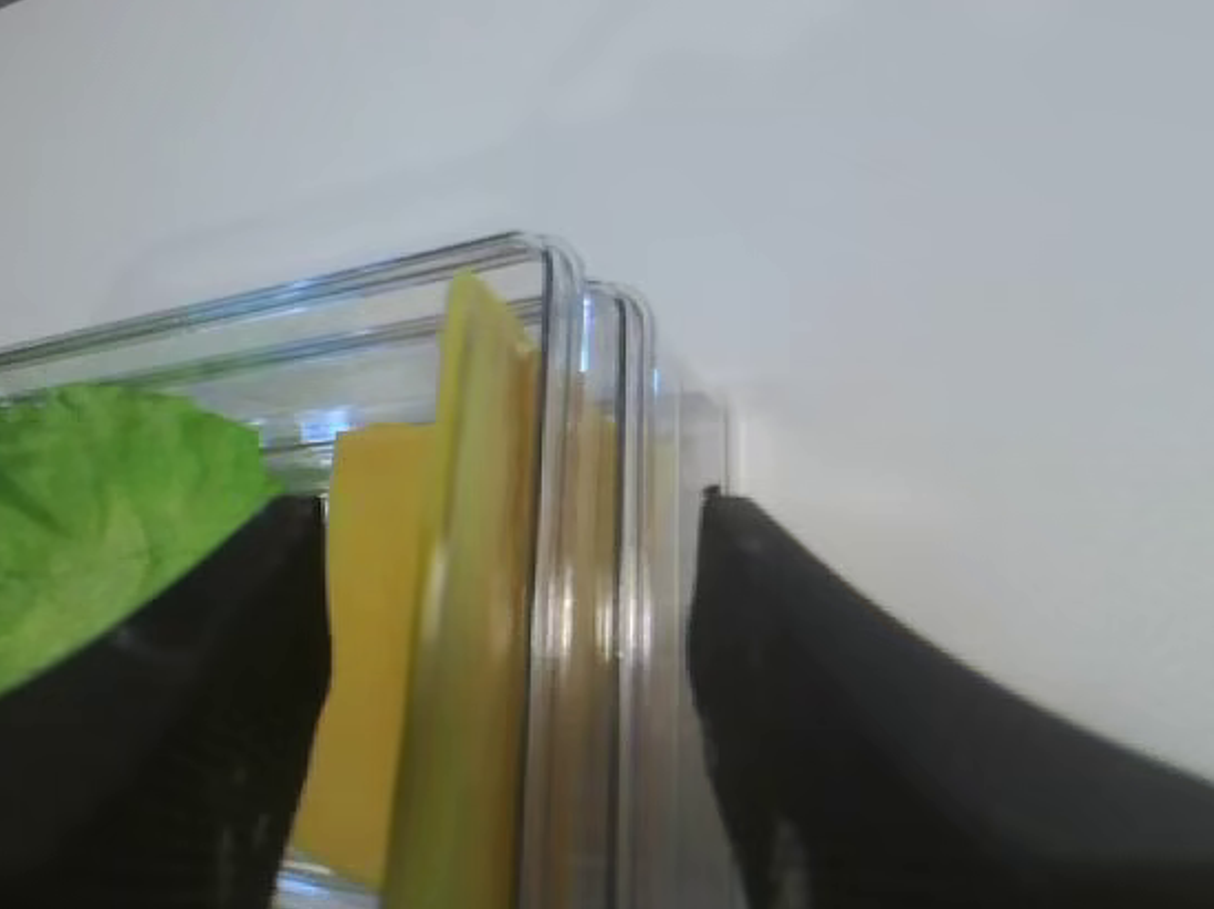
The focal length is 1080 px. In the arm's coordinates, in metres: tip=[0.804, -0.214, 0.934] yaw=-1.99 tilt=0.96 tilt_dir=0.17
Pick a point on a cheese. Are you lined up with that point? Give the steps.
Cheese: pixel (474, 587)
Where the gripper would land, going straight down: (847, 650)
Offset right in the picture ≈ -0.013 m
Offset up in the picture ≈ 0.001 m
Picture right, in the arm's axes = (cos(yaw), sin(yaw)) = (cos(-1.99), sin(-1.99)) = (-0.407, -0.913)
Picture up, in the arm's axes = (-sin(yaw), cos(yaw)) = (0.913, -0.407)
Move = offset right × picture right + offset up × picture up = -0.013 × (-0.407, -0.913) + 0.001 × (0.913, -0.407) = (0.006, 0.011) m
Goal = tip + move = (0.804, -0.214) + (0.006, 0.011) = (0.810, -0.203) m
Distance to move = √(0.006² + 0.011²) = 0.013 m
Lined up (within 0.02 m)? 0.013 < 0.02, so yes
